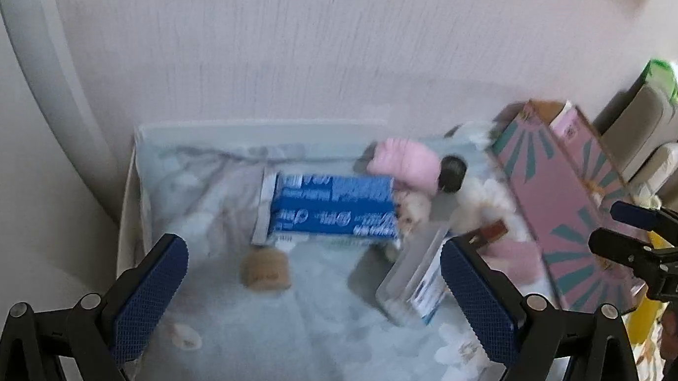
I want to know how far the pale blue floral cloth is from the camera. 20.9 centimetres
Estimate the physical length of the blue packet from the picture. 13.1 centimetres
What's the depth of the blue packet in this frame? 27.6 centimetres
